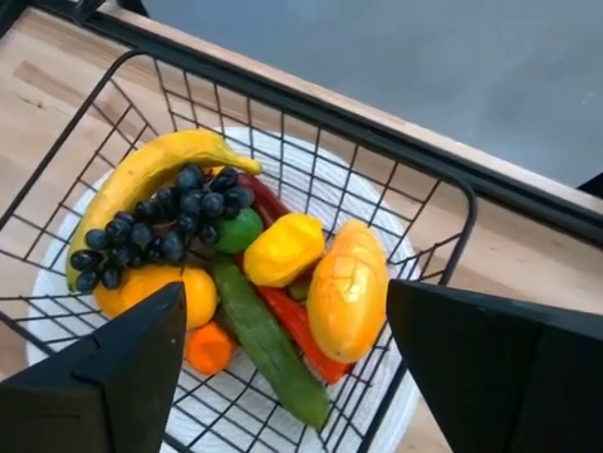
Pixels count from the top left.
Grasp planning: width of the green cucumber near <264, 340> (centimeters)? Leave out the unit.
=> 3
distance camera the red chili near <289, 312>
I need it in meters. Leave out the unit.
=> 0.33
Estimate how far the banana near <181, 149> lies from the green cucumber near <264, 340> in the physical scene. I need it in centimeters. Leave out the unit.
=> 17
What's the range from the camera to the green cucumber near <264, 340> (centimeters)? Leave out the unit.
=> 32
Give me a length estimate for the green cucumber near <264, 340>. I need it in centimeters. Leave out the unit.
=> 15
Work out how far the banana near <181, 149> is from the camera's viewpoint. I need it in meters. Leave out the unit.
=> 0.34
